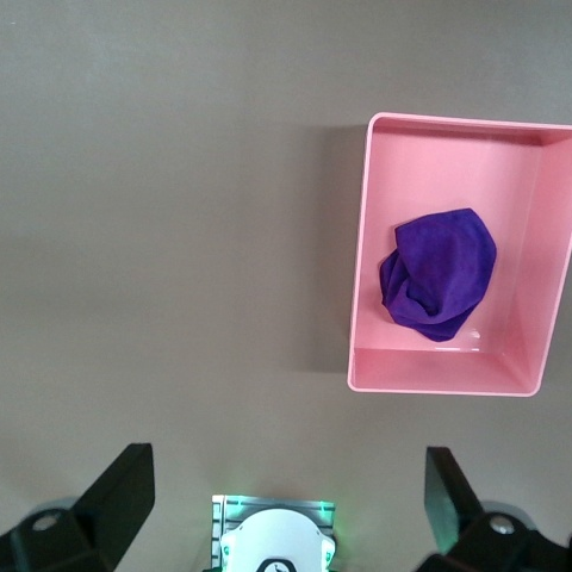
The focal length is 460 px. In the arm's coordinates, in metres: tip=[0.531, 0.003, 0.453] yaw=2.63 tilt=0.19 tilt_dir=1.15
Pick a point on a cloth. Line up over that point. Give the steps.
Cloth: at (439, 278)
Going straight down, the gripper lands at: (306, 230)
Gap right in the picture ≈ 0.162 m
Gap up in the picture ≈ -0.052 m
Picture right, in the arm's axes = (cos(yaw), sin(yaw)) = (cos(2.63), sin(2.63)) = (-0.872, 0.490)
Picture up, in the arm's axes = (-sin(yaw), cos(yaw)) = (-0.490, -0.872)
Move = gap right · picture right + gap up · picture up = 0.162 · (-0.872, 0.490) + (-0.052) · (-0.490, -0.872) = (-0.116, 0.125) m
Goal = tip + move = (0.531, 0.003) + (-0.116, 0.125) = (0.415, 0.128) m
Distance to move = √((-0.116)² + 0.125²) = 0.171 m
Lined up to begin with (within 0.02 m)? 0.171 ≥ 0.02, so no
